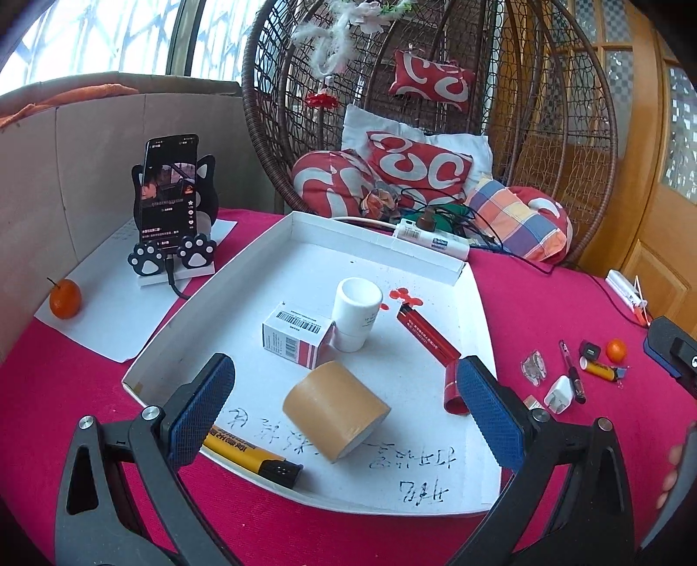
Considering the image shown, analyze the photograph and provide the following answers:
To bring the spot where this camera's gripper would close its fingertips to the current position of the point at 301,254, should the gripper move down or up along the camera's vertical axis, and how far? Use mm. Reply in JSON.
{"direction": "up", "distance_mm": 74}

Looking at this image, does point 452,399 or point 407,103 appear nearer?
point 452,399

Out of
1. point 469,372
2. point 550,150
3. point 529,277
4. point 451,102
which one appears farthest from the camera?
point 451,102

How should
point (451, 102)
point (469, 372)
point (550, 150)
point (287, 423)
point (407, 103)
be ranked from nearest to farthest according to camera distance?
point (469, 372) → point (287, 423) → point (550, 150) → point (451, 102) → point (407, 103)

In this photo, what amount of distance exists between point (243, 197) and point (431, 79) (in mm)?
780

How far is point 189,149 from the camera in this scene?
26.4 centimetres

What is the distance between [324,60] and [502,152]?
0.719 m

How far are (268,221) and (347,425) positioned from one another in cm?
35.5

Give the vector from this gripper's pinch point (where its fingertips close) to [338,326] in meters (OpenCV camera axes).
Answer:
(-0.005, -0.002, 0.082)

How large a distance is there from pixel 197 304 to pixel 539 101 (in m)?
1.225

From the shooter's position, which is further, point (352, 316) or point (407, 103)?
point (407, 103)

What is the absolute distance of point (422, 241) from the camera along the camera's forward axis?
412 mm

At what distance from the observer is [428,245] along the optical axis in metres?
0.412

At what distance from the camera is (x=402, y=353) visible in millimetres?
237

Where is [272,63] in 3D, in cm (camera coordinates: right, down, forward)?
(-16.5, -50.2, 43.8)

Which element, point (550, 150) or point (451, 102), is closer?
point (550, 150)

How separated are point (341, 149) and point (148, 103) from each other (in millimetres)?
617

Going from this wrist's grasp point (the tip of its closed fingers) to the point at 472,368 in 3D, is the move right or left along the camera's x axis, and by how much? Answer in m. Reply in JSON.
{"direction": "right", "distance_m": 0.051}

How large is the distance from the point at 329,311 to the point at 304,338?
0.080 m

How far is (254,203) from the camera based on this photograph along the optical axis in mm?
920

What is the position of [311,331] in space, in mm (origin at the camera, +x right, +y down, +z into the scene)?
(-25, 35, 198)

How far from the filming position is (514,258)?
1.528 ft

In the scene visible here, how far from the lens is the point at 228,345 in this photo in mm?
211

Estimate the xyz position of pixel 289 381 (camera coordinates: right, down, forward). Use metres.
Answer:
(-0.043, 0.074, 0.195)

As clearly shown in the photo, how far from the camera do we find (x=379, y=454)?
157mm

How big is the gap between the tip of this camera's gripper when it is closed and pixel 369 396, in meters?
0.038

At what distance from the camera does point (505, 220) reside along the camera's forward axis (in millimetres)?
572
